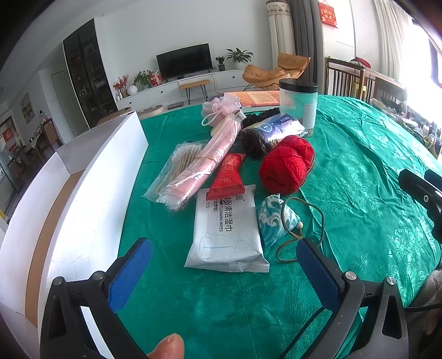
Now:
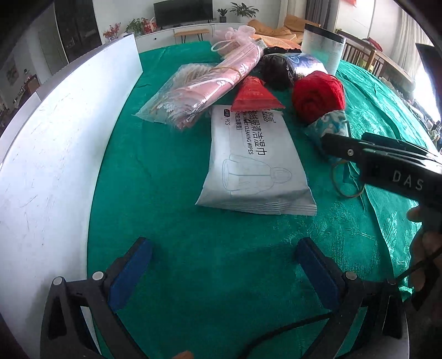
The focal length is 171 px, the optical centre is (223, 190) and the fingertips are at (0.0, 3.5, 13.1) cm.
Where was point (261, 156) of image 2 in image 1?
[228, 232]
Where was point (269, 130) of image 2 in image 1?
[237, 208]
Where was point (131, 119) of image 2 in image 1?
[142, 198]
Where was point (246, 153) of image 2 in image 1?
[217, 231]
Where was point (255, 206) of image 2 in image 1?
[223, 267]
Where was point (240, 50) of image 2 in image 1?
[220, 130]
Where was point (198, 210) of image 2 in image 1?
[187, 270]
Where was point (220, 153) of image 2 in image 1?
[199, 232]
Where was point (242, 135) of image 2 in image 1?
[217, 216]
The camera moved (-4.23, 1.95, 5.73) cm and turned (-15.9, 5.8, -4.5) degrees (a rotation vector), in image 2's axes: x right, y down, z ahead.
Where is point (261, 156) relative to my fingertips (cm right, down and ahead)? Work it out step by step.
Match in image 1: (228, 232)
Lens distortion: small
Corrected for the turn = (228, 232) rotated by (15.9, -5.8, 4.5) degrees = (209, 183)
Shift in x = 209 - 261 = -52 px
Pixels from centre = 209 - 223 = -14 px
Depth = (focal length · move right - pixels from centre · move ahead) / shift = (171 · (-4.23) - (-14) · 5.73) / (-52) = (-723.33 - (-80.22)) / (-52) = -643.11 / (-52) = 12.4 cm
Right of the camera = (x - centre x) · depth / focal length = (261 - 223) · 12.4 / 171 = 2.8 cm
Down from the camera = (y - centre y) · depth / focal length = (156 - 190) · 12.4 / 171 = -2.5 cm
Offset = (right, down, depth) - fingertips = (2.8, -2.5, 12.4) - (0.0, 3.5, 13.1) = (2.8, -6.0, -0.7) cm
Between the fingers? no
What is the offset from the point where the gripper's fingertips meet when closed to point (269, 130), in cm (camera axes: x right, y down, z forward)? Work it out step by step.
Match in image 1: (237, 208)
Lens distortion: small
Corrected for the turn = (237, 208) rotated by (15.9, -5.8, 4.5) degrees = (220, 161)
Shift in x = 220 - 269 = -49 px
Pixels from centre = 220 - 223 = -3 px
Depth = (focal length · move right - pixels from centre · move ahead) / shift = (171 · (-4.23) - (-3) · 5.73) / (-49) = (-723.33 - (-17.19)) / (-49) = -706.14 / (-49) = 14.4 cm
Right of the camera ≈ 4.1 cm
Down from the camera ≈ -5.4 cm
Offset = (right, down, depth) - fingertips = (4.1, -5.4, 14.4) - (0.0, 3.5, 13.1) = (4.1, -8.9, 1.3) cm
Between the fingers? no
